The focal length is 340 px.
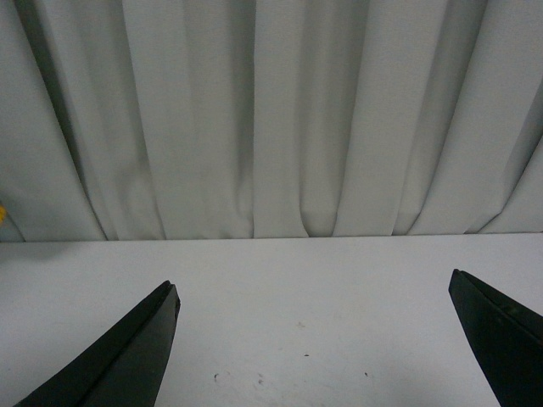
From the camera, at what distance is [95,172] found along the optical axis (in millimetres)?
478

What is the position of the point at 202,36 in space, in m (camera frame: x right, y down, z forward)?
(-0.079, -0.193, 0.380)

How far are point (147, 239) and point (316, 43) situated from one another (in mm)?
397

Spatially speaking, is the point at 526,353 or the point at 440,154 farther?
the point at 440,154

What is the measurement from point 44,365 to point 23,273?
7.30 inches

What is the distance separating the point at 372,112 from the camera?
1.391 feet

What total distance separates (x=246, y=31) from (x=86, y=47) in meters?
0.188

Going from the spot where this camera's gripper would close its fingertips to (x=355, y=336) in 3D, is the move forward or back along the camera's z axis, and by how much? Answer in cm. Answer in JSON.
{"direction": "forward", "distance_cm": 29.7}

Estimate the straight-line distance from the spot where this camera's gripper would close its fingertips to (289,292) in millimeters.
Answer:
372

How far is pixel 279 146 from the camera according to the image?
17.64 inches

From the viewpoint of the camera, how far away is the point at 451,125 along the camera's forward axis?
0.442m

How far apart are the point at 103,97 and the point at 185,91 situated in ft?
0.361

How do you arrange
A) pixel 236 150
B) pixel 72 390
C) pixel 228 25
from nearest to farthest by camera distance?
pixel 72 390, pixel 228 25, pixel 236 150

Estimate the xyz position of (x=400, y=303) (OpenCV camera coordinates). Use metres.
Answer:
(0.169, 0.126, 0.439)

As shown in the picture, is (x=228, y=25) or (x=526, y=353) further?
(x=228, y=25)

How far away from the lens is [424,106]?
1.432 ft

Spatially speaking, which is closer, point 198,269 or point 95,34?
point 95,34

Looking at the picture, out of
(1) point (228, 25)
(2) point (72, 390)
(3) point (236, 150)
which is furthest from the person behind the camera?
(3) point (236, 150)

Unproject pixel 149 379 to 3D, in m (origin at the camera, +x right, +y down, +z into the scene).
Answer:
(-0.030, 0.043, 0.083)

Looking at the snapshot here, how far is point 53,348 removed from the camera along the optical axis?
0.390m

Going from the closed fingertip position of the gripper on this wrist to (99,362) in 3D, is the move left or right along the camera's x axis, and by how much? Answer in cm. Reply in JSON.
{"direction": "left", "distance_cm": 4.3}

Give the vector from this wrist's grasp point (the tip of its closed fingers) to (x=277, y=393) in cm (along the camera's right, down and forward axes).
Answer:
(-0.2, 16.5, 23.8)

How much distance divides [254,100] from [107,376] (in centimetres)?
38.2

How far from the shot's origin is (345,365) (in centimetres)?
36.4

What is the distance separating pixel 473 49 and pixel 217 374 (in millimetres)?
474

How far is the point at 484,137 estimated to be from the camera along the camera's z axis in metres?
0.439

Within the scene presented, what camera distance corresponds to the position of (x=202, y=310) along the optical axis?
43.5 cm
